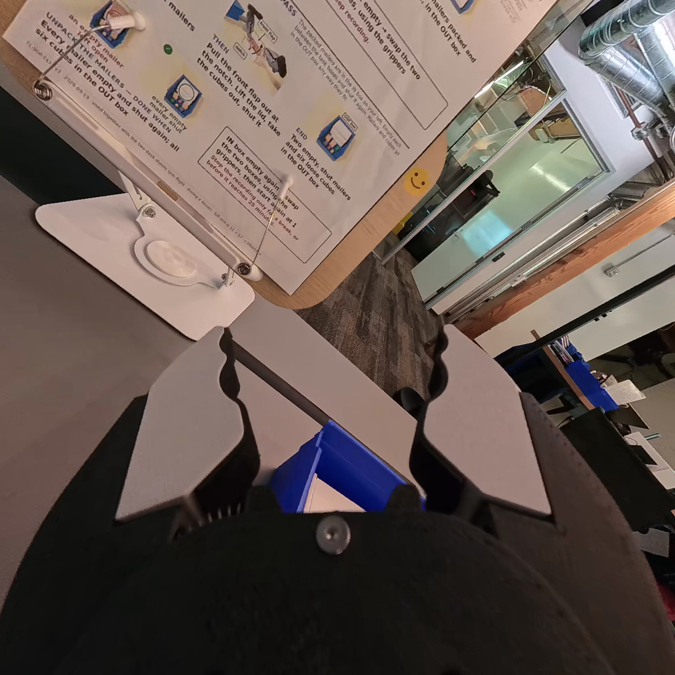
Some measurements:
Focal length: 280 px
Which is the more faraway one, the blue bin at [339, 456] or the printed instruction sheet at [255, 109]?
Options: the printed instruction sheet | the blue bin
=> the blue bin
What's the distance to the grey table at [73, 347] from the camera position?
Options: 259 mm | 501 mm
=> 259 mm
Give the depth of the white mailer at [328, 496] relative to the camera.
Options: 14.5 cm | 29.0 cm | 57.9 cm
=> 29.0 cm
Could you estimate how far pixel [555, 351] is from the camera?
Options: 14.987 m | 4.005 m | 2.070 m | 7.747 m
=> 2.070 m
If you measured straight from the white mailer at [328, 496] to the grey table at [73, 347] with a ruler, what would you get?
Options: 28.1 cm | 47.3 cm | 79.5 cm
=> 28.1 cm
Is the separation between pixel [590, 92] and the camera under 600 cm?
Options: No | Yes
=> Yes
